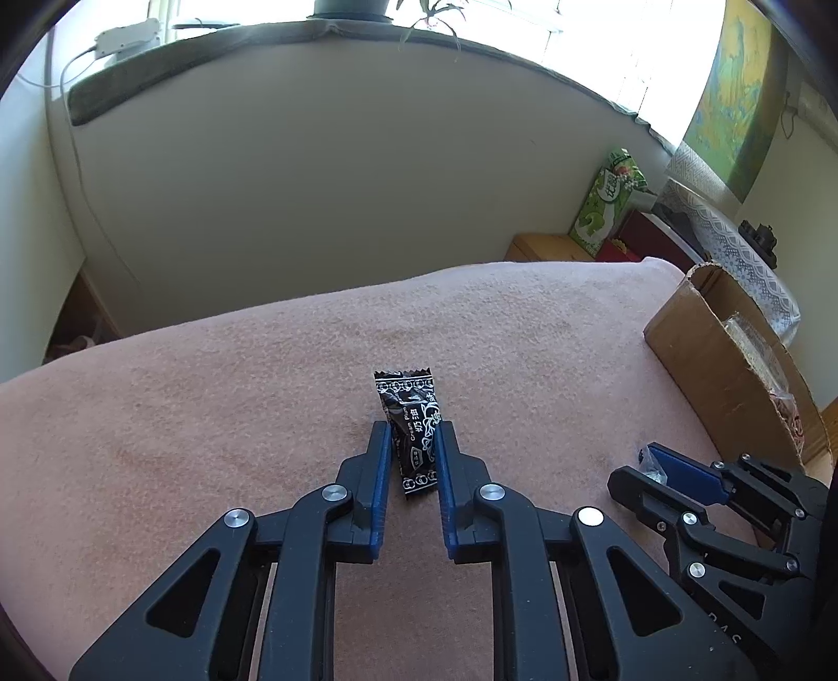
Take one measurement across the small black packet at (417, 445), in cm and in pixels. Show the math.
True size ≈ 4.9 cm
Edges: (401, 370), (427, 489)
Size in pixels = √((427 - 401)² + (489 - 370)²) = 122 px
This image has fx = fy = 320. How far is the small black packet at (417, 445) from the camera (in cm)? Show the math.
Depth = focal length · true size / size in pixels = 320 · 4.9 / 122 = 12.9 cm
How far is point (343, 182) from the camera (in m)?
0.48
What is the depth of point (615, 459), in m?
0.14
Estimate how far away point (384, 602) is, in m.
0.09
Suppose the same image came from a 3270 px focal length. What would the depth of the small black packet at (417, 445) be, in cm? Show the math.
Depth = focal length · true size / size in pixels = 3270 · 4.9 / 122 = 131.3 cm
